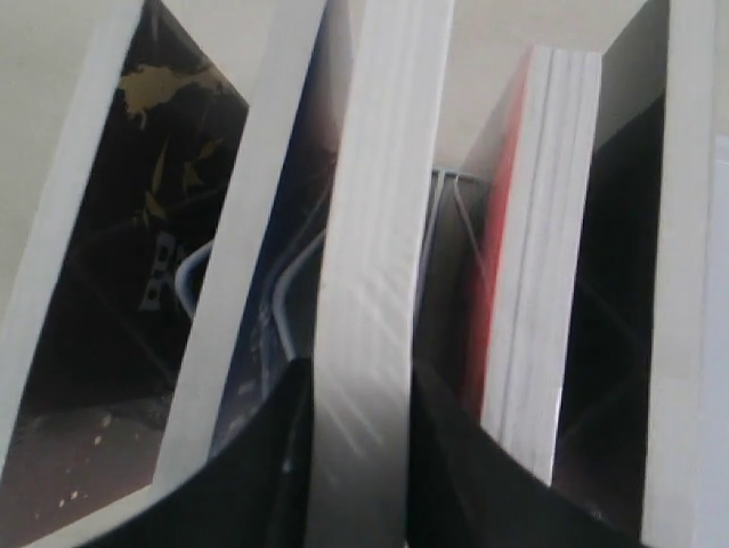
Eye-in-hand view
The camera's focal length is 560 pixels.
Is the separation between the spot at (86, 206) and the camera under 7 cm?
no
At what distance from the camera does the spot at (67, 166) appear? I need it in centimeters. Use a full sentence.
The spot at (67, 166) sits 14.0 cm from the camera.
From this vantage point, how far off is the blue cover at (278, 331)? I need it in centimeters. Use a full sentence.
The depth of the blue cover at (278, 331) is 16.3 cm.
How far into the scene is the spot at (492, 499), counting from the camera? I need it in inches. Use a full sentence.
The distance between the lens and the spot at (492, 499) is 2.5 in.
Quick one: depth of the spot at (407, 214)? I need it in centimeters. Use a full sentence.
The spot at (407, 214) has a depth from the camera of 9.7 cm.
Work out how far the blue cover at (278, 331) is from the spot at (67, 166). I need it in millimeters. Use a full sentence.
The 3D distance between the blue cover at (278, 331) and the spot at (67, 166) comes to 69 mm.
